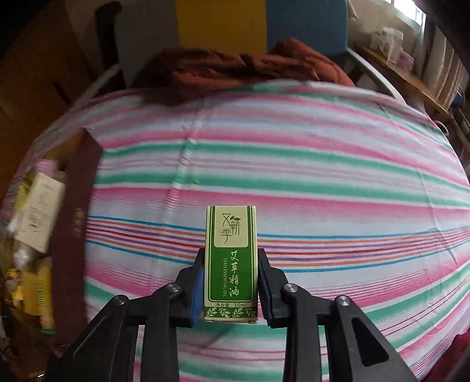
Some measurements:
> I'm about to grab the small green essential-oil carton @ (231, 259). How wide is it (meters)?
About 0.030 m, judging by the image.
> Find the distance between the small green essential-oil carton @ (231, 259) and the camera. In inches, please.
It's about 4.0 in away.
